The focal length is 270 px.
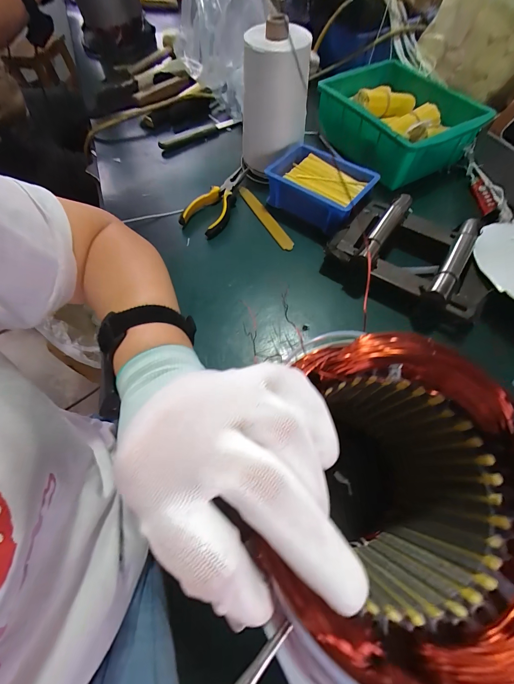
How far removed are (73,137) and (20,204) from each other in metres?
0.752

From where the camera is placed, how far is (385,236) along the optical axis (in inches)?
13.90

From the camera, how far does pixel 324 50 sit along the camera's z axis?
0.555 meters

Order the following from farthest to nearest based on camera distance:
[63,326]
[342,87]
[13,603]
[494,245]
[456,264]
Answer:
[63,326] → [342,87] → [494,245] → [456,264] → [13,603]

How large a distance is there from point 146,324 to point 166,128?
0.554 m

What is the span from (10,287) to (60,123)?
2.728 feet

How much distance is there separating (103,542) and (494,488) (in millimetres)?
364

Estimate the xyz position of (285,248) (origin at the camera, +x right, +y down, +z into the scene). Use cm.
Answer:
(4.3, -13.9, 40.2)

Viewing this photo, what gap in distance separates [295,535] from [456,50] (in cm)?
80.6

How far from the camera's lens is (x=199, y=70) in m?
0.457

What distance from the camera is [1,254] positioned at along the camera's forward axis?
0.661 feet

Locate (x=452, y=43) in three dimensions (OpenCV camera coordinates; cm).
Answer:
(36.3, -55.5, 50.5)

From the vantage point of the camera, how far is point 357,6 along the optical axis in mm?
519

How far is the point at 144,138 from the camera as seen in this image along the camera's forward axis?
54.3cm

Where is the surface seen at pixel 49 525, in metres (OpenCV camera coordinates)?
(-0.170, 0.151, 0.223)

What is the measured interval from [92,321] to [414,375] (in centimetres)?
94.4

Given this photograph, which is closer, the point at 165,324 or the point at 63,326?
the point at 165,324

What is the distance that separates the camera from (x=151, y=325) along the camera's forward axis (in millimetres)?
216

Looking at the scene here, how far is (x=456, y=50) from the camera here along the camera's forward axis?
50.0 centimetres

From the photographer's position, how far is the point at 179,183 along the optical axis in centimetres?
49.8

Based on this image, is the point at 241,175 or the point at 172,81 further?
the point at 172,81

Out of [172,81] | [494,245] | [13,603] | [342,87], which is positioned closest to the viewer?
[13,603]

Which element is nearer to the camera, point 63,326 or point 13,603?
point 13,603
